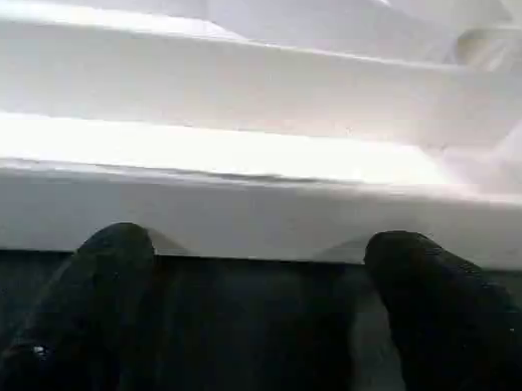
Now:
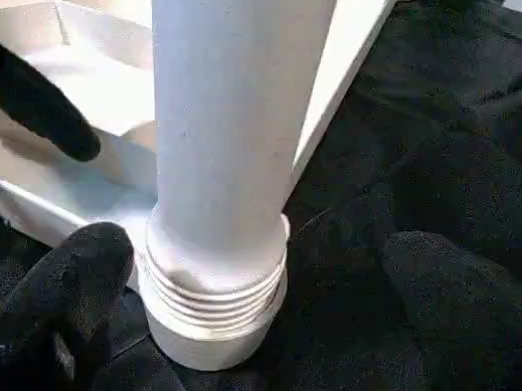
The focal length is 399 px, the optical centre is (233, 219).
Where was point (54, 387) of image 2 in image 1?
on the gripper
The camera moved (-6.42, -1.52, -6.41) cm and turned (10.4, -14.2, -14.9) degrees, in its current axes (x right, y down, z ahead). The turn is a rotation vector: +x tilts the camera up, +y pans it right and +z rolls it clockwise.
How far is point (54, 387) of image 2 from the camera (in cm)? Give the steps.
Match in image 1: it moves with the camera, so can't triangulate
Estimated depth ≈ 6.9 cm
